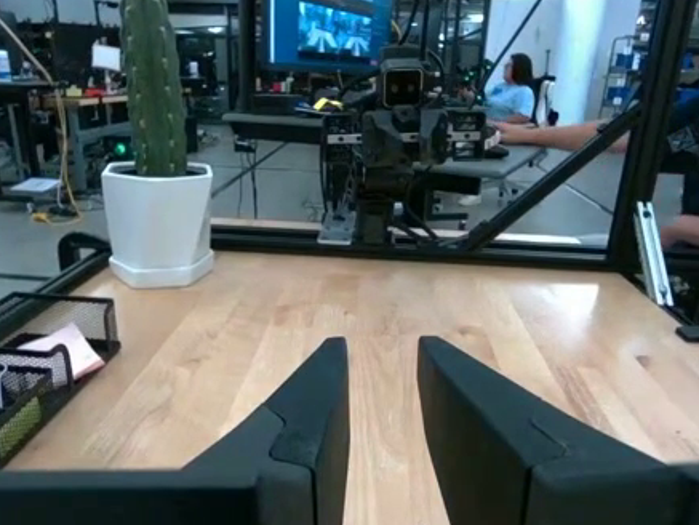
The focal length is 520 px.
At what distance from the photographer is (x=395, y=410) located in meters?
0.425

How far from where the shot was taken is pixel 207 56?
5185mm

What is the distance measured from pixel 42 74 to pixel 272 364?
4.452 m

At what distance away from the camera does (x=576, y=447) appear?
0.061 m

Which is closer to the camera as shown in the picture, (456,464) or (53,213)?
(456,464)

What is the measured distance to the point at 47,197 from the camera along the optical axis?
398.0 centimetres

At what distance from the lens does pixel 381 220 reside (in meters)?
0.771

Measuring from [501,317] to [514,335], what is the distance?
0.041 meters

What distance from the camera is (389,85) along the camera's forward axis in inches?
23.33

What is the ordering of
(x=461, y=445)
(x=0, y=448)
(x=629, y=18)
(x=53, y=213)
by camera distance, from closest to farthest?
(x=461, y=445), (x=0, y=448), (x=53, y=213), (x=629, y=18)

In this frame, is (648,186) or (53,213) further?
(53,213)

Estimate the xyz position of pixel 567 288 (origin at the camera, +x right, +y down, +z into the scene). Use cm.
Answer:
(28.8, 3.5, 69.5)

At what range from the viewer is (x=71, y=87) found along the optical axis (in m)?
4.441

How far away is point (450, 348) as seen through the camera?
3.93 inches

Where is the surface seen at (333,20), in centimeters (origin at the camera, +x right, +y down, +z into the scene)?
(-4.7, -68.9, 146.7)

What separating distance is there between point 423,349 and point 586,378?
1.450 feet

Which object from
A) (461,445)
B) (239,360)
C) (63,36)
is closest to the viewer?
(461,445)

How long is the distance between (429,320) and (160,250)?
1.085 ft

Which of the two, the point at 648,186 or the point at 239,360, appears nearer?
the point at 239,360

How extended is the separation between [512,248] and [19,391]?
665mm

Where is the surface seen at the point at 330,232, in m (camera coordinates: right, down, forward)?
(-0.031, -0.046, 0.808)

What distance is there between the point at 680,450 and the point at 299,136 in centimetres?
112.4

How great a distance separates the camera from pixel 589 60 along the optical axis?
516.9cm
